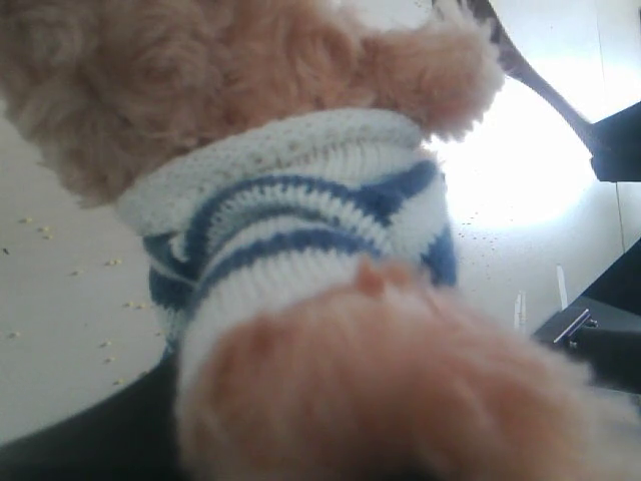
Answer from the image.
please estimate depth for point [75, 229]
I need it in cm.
Point [75, 229] is at a depth of 20.1 cm.
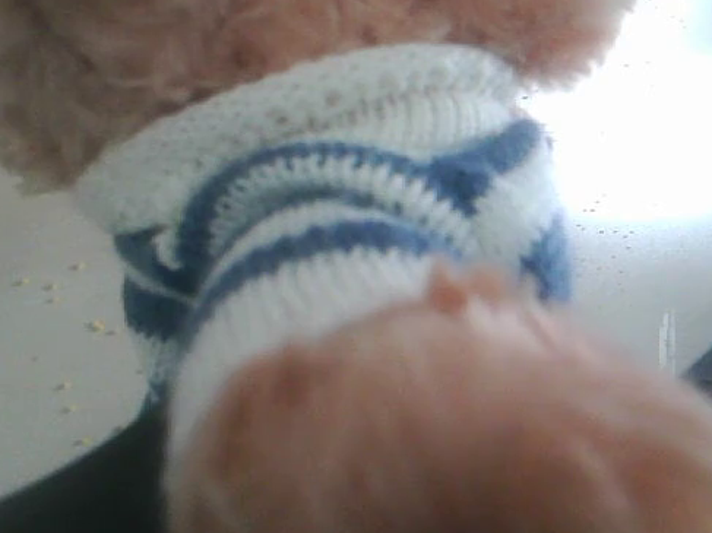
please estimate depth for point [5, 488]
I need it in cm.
Point [5, 488] is at a depth of 20.2 cm.
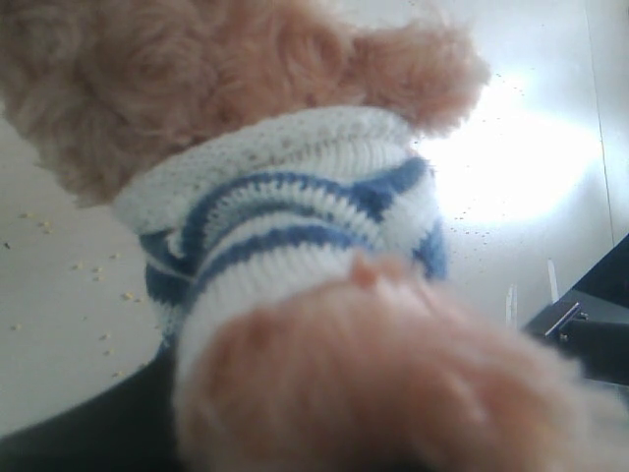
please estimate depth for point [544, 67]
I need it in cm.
Point [544, 67] is at a depth of 61.5 cm.
